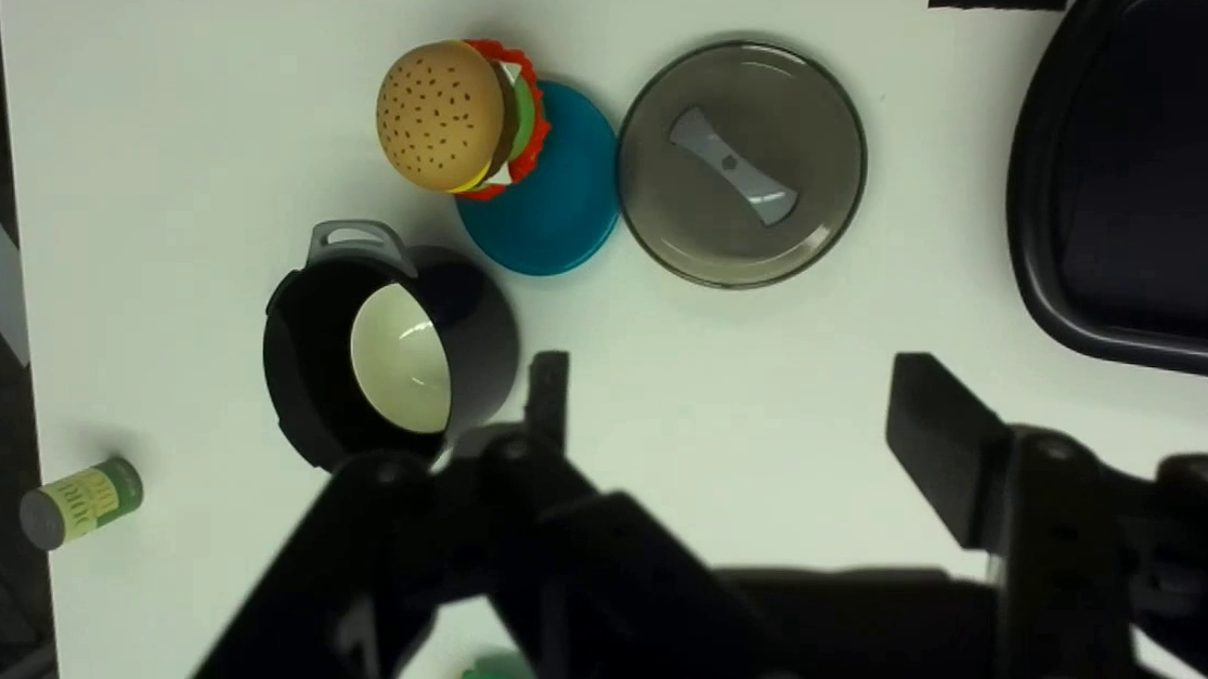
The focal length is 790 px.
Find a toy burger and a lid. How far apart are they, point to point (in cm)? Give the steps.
Toy burger: at (451, 122), depth: about 36.3 cm
Lid: at (742, 165), depth: about 37.5 cm
Gap in the image plane: about 13.7 cm
Depth gap = 37.5 - 36.3 = 1.2 cm
Distance = sqrt(gap in the image plane^2 + depth gap^2) = sqrt(13.7^2 + 1.2^2) = 13.8 cm
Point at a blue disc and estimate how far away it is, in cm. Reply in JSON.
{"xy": [553, 219], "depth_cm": 41.6}
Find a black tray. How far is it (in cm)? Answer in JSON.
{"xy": [1169, 170], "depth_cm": 31.1}
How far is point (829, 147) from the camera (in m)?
0.36
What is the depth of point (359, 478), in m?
0.11
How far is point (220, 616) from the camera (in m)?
0.59
